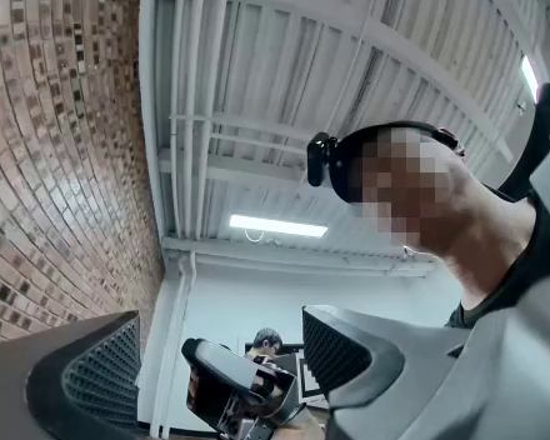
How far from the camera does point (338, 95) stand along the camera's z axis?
5.899 ft

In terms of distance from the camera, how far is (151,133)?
1.316 m

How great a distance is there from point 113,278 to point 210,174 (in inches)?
56.45

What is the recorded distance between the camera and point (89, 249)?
0.715 meters

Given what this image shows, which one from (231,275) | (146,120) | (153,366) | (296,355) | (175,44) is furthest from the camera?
(231,275)

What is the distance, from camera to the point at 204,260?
277.1 centimetres

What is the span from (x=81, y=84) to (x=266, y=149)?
1.890 metres

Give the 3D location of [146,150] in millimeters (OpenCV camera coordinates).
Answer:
(-1079, -612, 1316)

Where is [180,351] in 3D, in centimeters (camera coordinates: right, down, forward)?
(-108.2, 169.8, 190.0)

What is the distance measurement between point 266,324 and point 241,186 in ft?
6.921

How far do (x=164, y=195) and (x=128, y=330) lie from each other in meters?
2.608

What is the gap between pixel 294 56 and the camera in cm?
147.7

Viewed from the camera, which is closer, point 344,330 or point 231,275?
point 344,330

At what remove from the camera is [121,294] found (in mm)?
1183

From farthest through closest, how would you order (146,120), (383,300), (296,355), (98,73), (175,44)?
1. (383,300)
2. (146,120)
3. (175,44)
4. (98,73)
5. (296,355)

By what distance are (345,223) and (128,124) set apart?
328.5 centimetres

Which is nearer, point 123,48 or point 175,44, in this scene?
point 123,48

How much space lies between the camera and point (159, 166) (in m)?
1.746

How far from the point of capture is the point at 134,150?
3.614 ft

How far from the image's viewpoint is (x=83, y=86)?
430 mm

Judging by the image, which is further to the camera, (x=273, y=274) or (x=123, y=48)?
(x=273, y=274)

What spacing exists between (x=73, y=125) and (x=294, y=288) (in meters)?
3.535

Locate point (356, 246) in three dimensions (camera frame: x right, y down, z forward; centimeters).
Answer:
(166.7, 54.0, 386.2)
